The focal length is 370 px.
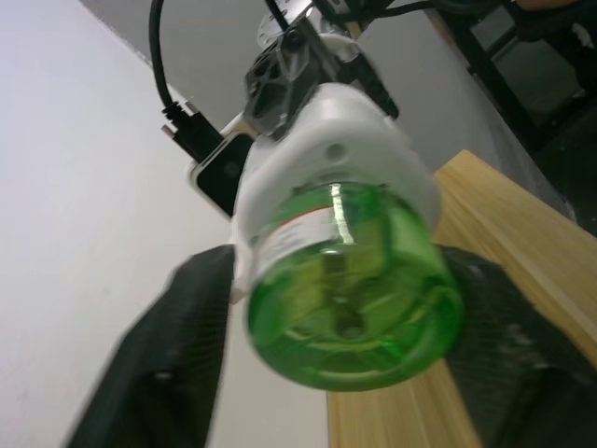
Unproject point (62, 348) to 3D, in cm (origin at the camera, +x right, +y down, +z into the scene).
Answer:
(-20.2, 10.9, 31.4)

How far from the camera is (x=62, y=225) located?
41.3 cm

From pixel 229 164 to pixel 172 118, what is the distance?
1.54 inches

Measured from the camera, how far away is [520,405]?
6.5 centimetres

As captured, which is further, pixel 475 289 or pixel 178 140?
pixel 178 140

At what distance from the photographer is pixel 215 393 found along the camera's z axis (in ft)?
0.25

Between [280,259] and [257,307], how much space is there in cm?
1.3

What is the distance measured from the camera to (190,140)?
0.661 feet

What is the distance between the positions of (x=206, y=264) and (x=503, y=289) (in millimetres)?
62

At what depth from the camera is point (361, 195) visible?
0.09 meters

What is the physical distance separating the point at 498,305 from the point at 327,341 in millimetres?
38

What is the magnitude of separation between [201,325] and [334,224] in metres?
0.03

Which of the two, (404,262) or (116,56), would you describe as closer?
(404,262)

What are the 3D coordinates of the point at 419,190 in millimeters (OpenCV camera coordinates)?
(35, -9, 102)

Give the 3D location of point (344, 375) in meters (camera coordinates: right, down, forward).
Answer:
(0.012, 0.037, 0.089)

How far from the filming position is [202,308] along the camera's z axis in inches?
2.79

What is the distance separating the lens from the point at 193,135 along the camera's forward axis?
0.661 feet

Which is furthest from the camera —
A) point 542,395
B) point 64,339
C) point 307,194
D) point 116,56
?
point 116,56

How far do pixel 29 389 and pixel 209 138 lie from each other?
24.4 centimetres

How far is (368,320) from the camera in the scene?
0.08 meters

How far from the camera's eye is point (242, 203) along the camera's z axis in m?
0.11

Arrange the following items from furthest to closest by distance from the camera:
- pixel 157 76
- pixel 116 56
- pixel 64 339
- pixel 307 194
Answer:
pixel 116 56, pixel 64 339, pixel 157 76, pixel 307 194
